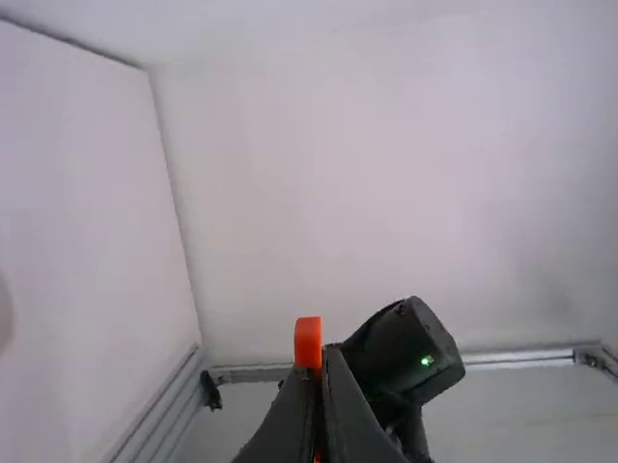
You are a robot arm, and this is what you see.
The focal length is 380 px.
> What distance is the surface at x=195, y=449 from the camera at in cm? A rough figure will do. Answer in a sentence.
That's 101 centimetres.
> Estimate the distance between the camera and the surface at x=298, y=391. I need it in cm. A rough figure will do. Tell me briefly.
Close to 7 centimetres.
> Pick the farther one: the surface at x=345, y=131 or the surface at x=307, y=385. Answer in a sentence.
It would be the surface at x=345, y=131.
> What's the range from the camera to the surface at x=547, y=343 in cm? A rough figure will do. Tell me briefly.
93 centimetres.
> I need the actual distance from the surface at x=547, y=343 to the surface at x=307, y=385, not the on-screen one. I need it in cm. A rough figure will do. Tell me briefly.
Around 105 centimetres, point to point.
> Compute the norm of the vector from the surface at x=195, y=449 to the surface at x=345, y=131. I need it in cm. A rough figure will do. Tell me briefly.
Looks like 92 centimetres.
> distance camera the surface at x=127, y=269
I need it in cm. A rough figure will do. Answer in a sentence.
The depth is 72 centimetres.
